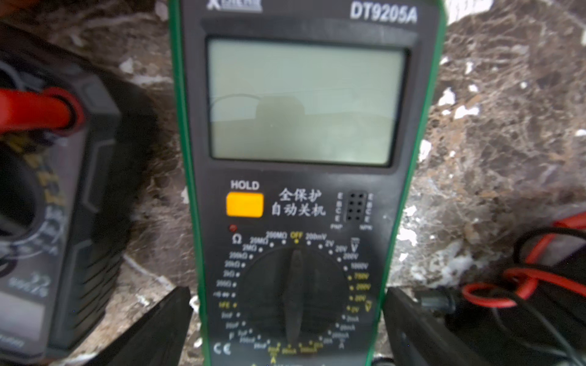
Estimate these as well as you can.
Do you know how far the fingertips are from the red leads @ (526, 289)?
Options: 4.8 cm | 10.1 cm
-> 10.1 cm
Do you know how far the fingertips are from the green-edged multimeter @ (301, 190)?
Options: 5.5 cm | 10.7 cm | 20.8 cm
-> 5.5 cm
